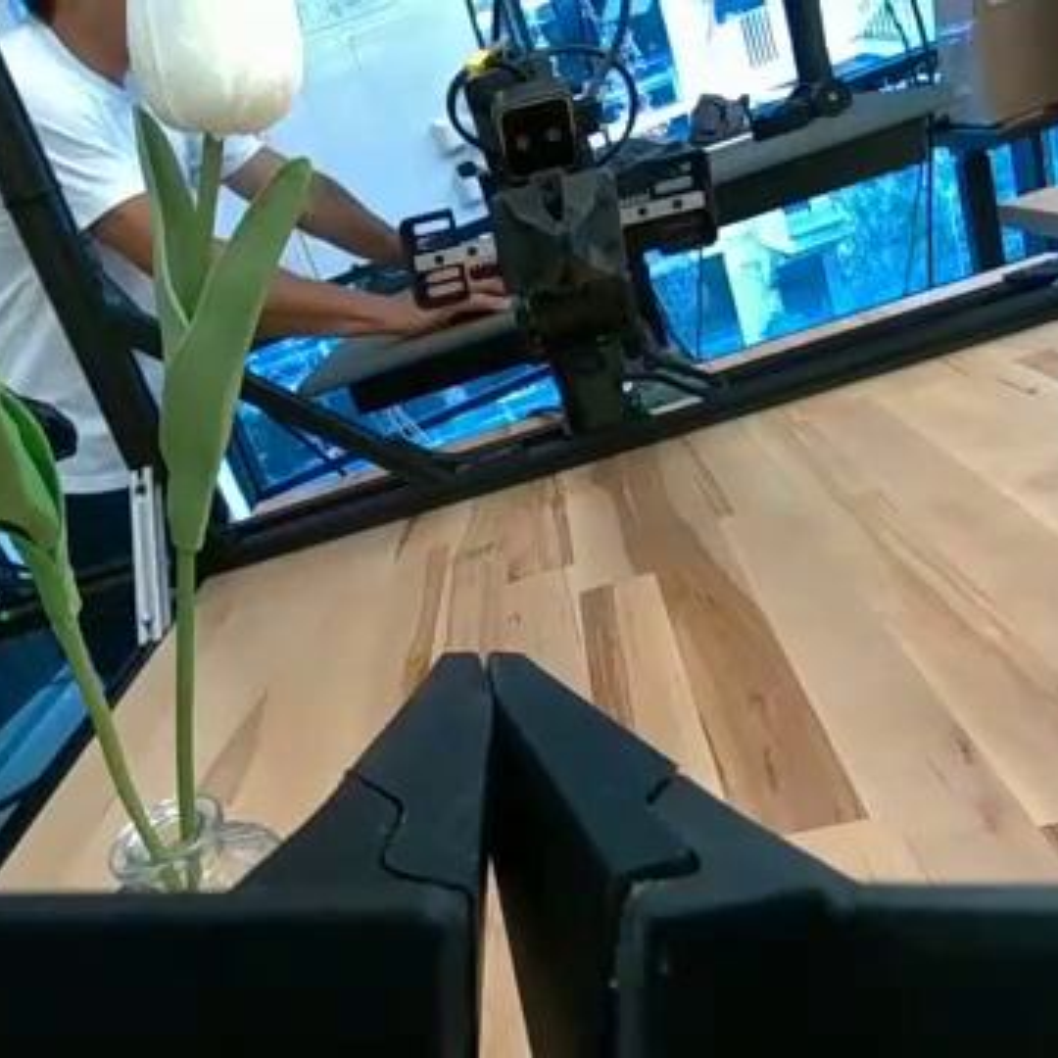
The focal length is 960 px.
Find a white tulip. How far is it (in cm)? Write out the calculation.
Location: (218, 54)
Edge pixels: (133, 69), (301, 69)
Apparent size = 301 - 133 = 168 px
True size ≈ 3.5 cm
Distance = focal length · true size / apparent size = 960 · 3.5 / 168 = 20.0 cm
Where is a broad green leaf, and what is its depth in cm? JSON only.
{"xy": [204, 368], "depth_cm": 21.6}
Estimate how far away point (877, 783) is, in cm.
33.5
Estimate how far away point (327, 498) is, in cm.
85.8
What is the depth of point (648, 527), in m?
0.604
